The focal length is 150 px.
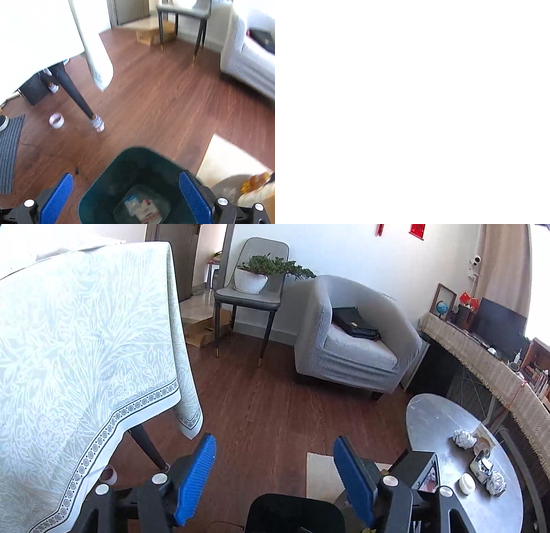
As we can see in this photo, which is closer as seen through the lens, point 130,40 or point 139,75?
point 139,75

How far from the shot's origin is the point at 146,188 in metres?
0.494

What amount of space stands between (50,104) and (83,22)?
740 millimetres

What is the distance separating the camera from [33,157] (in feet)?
1.952

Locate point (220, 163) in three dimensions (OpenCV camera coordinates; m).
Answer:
(0.378, 0.218, 0.549)

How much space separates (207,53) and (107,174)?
141.4cm

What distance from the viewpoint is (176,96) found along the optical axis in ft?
2.734

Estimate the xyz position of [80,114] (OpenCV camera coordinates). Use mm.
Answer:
(-320, 11, 771)

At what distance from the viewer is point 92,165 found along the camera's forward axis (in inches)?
22.58

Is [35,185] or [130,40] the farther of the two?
[130,40]

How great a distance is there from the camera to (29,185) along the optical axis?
0.494m

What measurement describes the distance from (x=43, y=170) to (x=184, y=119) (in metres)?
0.747

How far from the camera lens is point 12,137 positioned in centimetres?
68.3

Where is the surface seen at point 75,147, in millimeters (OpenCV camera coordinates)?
(-296, 164, 636)

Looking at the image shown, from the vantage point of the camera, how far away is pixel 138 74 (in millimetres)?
990

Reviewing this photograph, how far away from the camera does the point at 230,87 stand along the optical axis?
0.903 m

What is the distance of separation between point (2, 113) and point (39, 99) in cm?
46.5

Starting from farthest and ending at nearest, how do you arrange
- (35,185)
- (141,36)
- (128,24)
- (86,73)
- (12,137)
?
(128,24) > (141,36) > (86,73) > (12,137) > (35,185)

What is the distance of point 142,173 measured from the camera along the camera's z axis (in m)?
0.431

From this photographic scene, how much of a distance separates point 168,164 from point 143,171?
0.461 ft

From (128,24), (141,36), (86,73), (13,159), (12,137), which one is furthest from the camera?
(128,24)

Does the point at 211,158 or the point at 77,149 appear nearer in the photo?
the point at 211,158

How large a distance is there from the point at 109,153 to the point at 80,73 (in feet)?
2.464
